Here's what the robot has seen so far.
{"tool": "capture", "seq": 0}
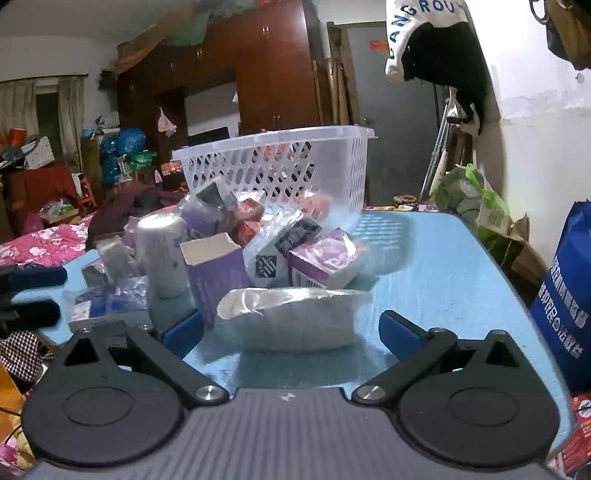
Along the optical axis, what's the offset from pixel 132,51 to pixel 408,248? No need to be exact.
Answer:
approx. -2194 millimeters
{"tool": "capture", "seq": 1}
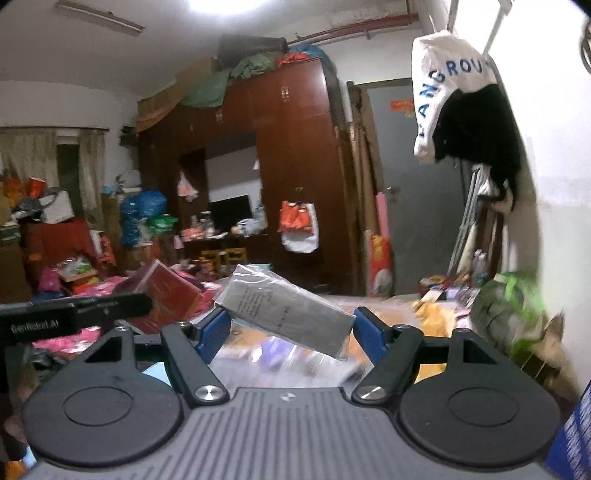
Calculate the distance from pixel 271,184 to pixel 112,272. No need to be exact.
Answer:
approx. 2312 millimeters
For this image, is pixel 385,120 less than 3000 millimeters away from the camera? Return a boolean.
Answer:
true
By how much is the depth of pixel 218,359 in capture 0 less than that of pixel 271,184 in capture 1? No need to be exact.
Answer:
2362 millimeters
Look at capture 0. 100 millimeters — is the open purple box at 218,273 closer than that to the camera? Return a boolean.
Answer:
false
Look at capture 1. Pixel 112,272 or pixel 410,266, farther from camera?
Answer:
pixel 112,272
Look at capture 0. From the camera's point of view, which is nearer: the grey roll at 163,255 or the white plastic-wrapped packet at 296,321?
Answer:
the white plastic-wrapped packet
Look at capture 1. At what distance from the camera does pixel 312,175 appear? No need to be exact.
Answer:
approx. 2334 millimeters
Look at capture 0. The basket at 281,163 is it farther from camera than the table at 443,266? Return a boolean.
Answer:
true
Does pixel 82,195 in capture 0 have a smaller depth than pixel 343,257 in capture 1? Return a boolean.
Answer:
false
